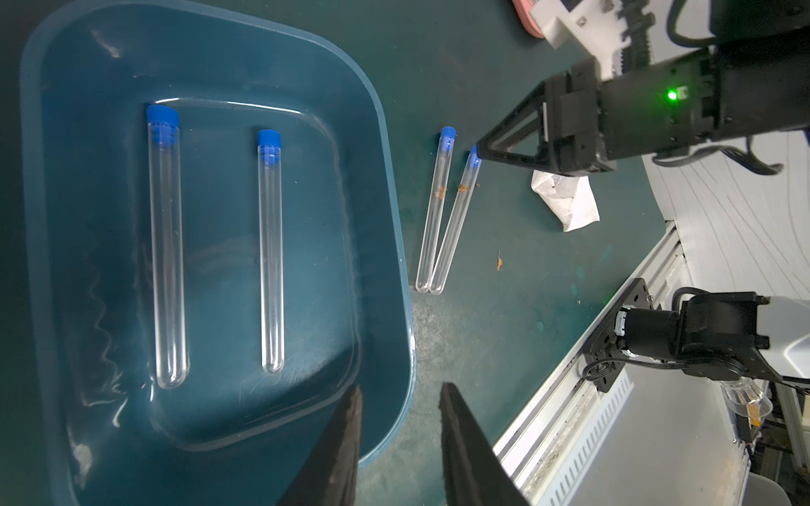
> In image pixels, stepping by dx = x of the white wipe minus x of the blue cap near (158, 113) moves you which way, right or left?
right
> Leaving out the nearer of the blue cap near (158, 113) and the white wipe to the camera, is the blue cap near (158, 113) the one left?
no
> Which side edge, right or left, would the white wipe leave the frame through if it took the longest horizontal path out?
left
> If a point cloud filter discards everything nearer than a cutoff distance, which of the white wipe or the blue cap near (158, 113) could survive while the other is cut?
the white wipe
